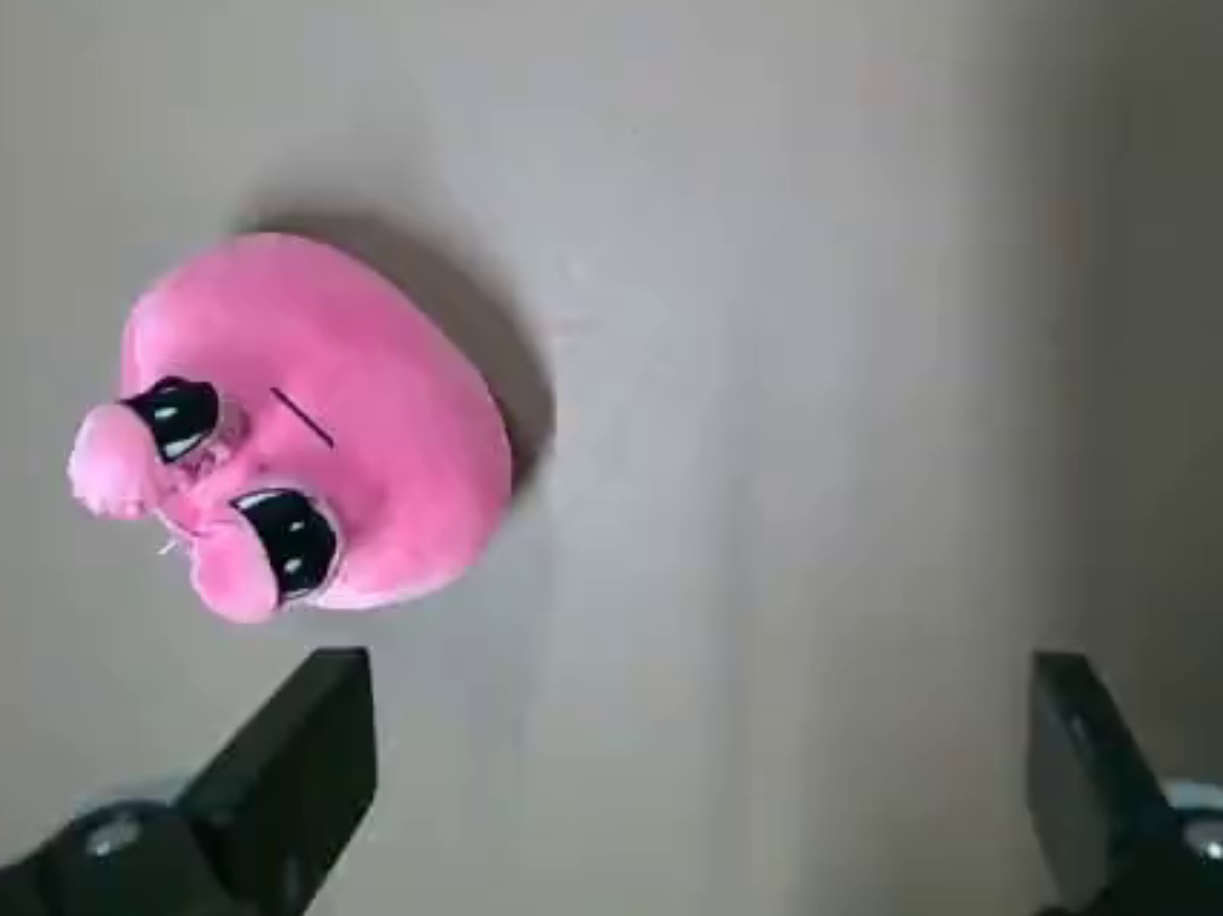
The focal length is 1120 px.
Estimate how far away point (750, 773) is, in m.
0.630
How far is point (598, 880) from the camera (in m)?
0.647
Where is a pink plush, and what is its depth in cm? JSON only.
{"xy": [305, 466], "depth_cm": 47.0}
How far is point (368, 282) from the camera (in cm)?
54.7
